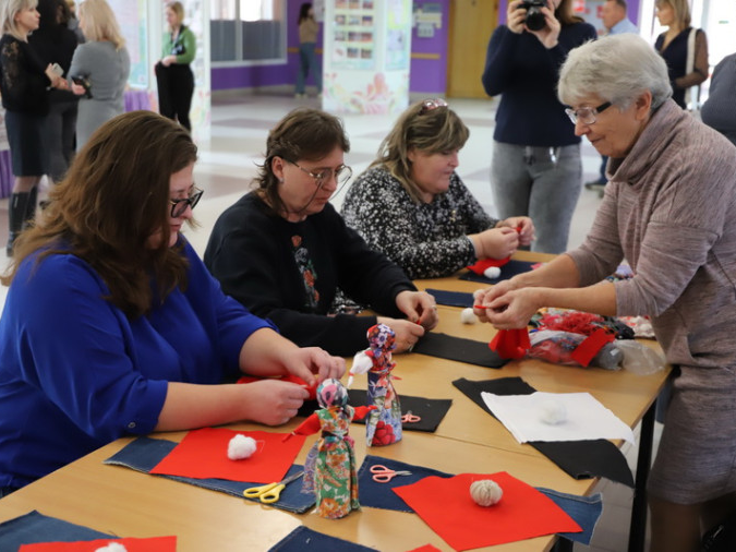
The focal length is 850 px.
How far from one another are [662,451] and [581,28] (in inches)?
87.4

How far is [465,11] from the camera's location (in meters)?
16.6

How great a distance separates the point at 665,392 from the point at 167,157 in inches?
57.3

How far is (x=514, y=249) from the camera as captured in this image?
303cm

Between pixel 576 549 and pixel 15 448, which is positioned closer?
pixel 15 448

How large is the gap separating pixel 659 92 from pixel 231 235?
111 cm

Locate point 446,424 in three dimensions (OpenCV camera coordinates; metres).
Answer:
(0.16, 0.31, 1.77)

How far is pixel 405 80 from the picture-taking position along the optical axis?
14.2 meters

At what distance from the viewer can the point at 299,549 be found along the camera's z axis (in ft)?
4.22

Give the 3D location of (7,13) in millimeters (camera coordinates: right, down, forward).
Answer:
(-2237, -1626, 5275)

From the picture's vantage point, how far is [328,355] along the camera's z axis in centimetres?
192

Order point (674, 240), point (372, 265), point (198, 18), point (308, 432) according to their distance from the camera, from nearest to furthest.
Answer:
point (308, 432)
point (674, 240)
point (372, 265)
point (198, 18)

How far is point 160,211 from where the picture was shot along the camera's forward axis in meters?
1.62

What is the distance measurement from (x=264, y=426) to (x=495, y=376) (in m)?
0.62

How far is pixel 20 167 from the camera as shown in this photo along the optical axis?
5416 millimetres

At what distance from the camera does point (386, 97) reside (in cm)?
1373

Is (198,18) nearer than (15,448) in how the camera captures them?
No

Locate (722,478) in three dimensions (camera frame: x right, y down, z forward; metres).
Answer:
(0.88, 0.50, 2.13)

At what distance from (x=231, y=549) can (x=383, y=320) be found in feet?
3.36

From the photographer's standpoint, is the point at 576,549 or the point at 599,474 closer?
the point at 599,474

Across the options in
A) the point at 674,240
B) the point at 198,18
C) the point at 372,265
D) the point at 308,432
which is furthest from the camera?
the point at 198,18

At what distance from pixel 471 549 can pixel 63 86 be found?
5130 mm

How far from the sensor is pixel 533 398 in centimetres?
191
